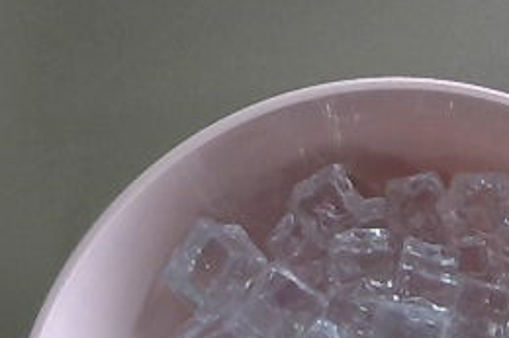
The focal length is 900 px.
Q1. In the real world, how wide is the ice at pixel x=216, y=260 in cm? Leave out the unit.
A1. 2.8

